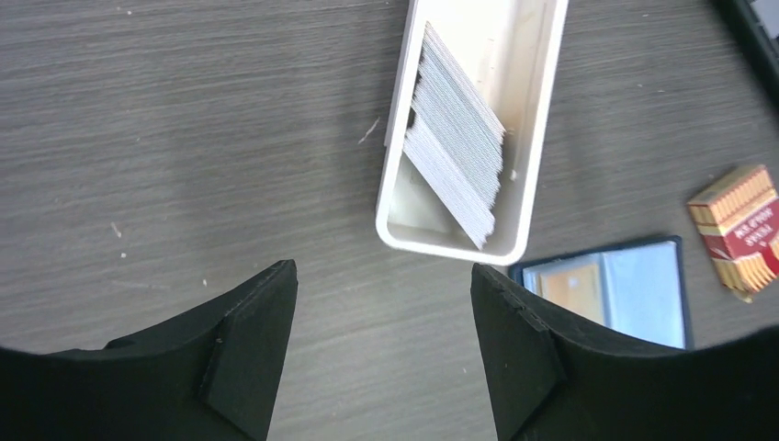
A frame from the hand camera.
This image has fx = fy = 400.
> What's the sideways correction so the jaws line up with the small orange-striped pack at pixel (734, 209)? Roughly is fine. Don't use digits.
Thirty centimetres right
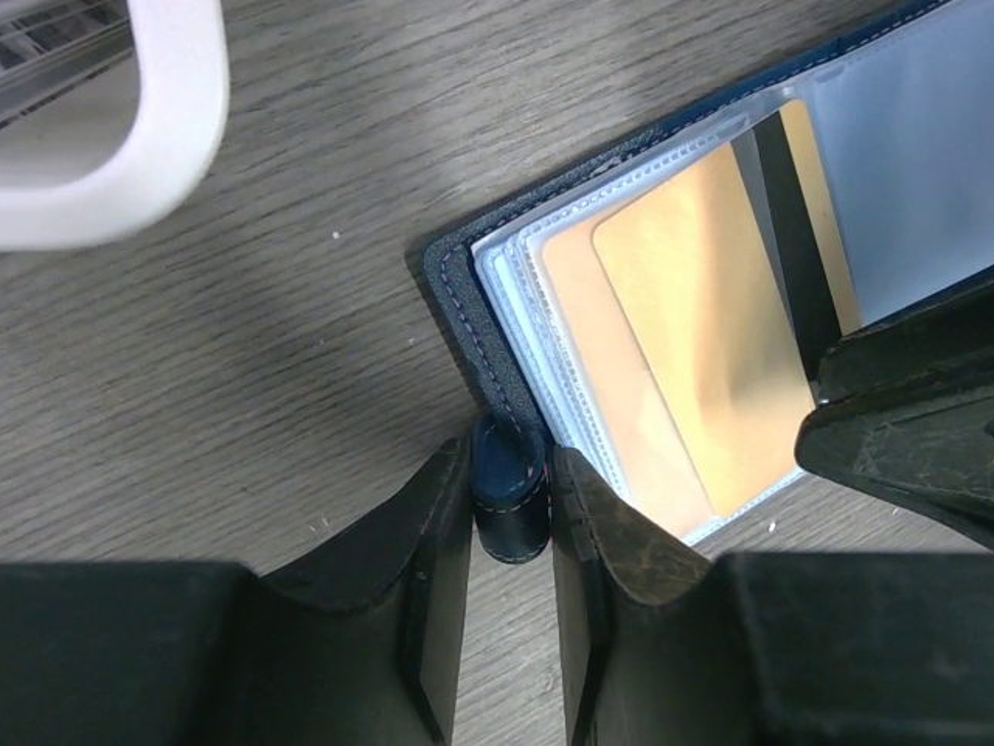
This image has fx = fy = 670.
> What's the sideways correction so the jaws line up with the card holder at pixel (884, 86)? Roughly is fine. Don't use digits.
Eight centimetres right
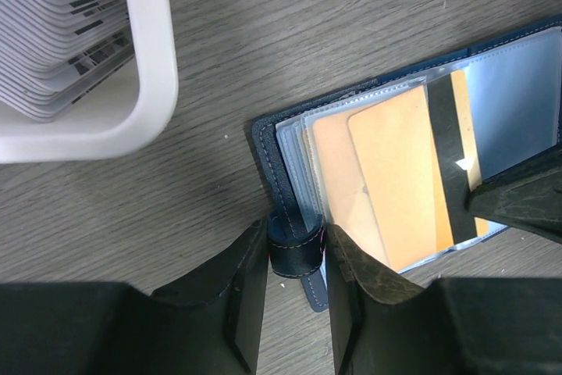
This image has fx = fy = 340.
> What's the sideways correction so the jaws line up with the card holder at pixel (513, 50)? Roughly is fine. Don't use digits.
Ten centimetres right
